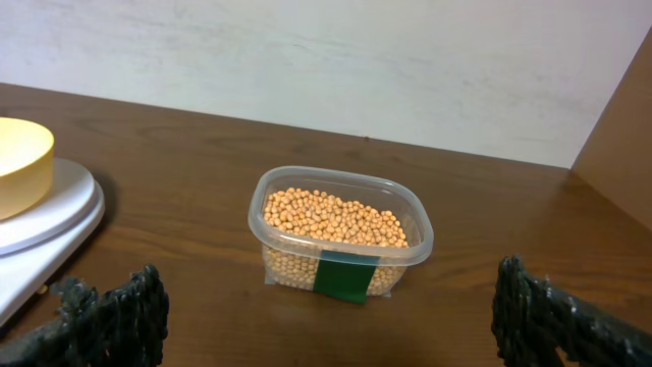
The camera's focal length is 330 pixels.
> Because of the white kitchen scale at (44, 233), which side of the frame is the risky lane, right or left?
left
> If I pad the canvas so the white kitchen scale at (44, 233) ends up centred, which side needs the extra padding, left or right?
left
